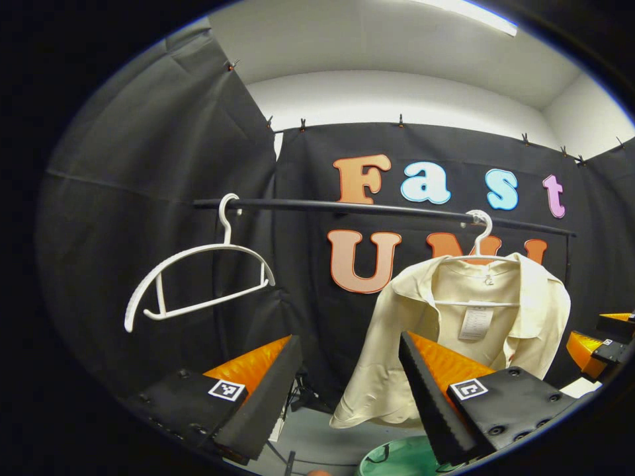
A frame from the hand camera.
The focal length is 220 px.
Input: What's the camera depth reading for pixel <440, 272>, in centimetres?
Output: 34.7cm
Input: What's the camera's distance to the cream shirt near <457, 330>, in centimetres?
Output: 29.3cm
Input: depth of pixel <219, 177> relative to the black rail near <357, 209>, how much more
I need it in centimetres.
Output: 35.9cm
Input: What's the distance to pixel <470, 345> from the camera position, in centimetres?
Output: 26.5cm
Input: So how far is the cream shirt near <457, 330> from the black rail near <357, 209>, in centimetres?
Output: 31.3cm
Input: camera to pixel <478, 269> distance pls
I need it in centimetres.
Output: 31.2cm
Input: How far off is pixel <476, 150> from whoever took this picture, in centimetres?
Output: 79.6cm
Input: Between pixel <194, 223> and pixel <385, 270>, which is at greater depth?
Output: pixel <385, 270>
